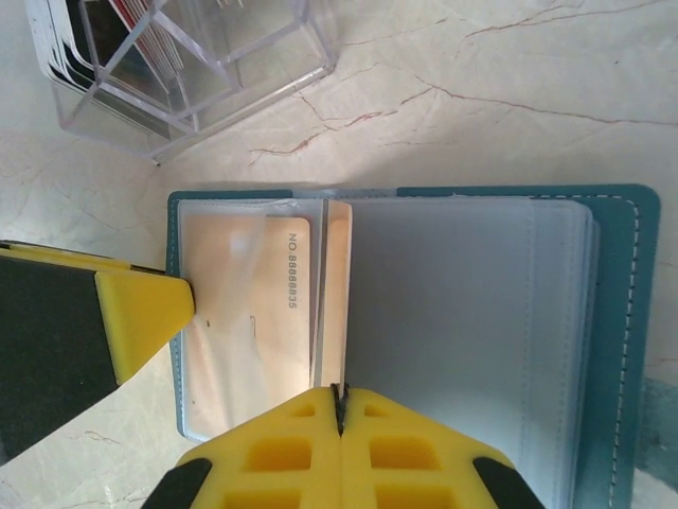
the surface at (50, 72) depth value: 11 centimeters
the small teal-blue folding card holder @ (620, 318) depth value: 9 centimeters
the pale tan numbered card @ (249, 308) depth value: 15 centimeters
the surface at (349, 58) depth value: 13 centimeters
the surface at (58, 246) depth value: 23 centimeters
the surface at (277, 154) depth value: 15 centimeters
